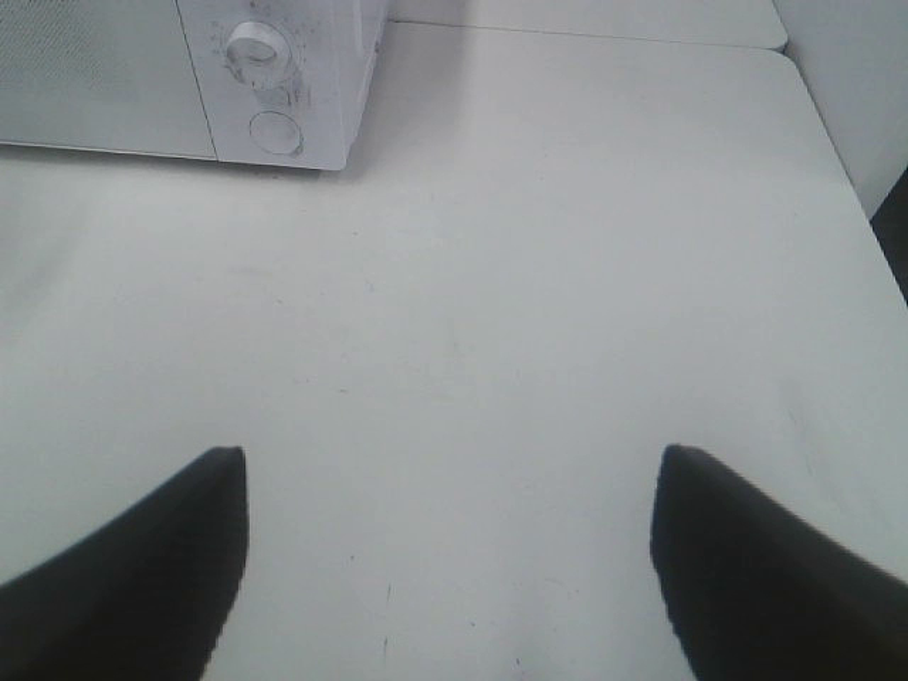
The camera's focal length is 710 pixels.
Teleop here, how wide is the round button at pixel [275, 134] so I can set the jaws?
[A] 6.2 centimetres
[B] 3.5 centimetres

B

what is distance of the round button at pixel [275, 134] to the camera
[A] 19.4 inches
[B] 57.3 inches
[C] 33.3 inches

A

